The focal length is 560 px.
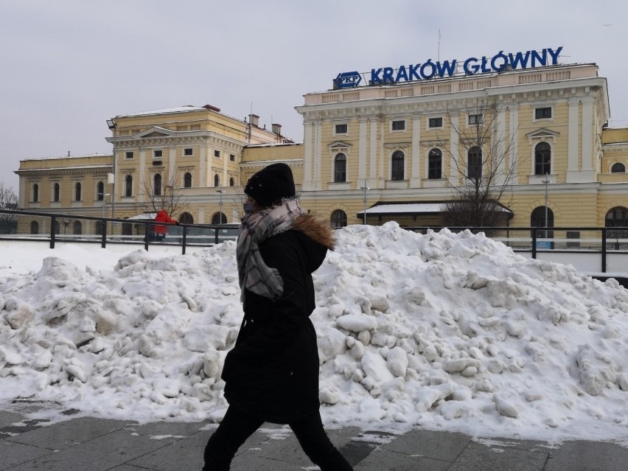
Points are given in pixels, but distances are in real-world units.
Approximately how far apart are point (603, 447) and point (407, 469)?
160 cm

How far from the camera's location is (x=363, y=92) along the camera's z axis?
146ft

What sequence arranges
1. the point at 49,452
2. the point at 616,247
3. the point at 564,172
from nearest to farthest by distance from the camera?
the point at 49,452 < the point at 616,247 < the point at 564,172

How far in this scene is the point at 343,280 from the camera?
6.99 metres

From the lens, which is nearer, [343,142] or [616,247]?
[616,247]

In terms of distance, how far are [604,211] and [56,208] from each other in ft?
179

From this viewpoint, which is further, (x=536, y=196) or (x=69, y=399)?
(x=536, y=196)

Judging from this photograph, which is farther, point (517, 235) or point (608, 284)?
point (517, 235)

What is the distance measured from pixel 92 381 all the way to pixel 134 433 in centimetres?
144

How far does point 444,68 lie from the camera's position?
43844 millimetres

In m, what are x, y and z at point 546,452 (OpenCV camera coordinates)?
(1.71, 1.59, 4.14)

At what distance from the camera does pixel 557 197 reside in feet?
127

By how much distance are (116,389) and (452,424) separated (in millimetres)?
3154

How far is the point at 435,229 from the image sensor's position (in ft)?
90.5

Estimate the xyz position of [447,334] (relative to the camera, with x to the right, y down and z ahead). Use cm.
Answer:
(150, 111, 634)

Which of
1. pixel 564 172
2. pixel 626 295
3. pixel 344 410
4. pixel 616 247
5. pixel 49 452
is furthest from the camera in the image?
pixel 564 172

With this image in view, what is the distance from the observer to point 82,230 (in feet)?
51.5

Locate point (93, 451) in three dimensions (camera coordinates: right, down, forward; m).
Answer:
(-1.59, 1.55, 4.05)

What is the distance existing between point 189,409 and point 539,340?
381 cm

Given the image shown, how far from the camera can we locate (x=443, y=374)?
5.46 meters

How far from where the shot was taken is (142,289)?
7137 mm

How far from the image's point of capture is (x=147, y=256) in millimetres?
8961

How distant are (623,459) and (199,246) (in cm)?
1585
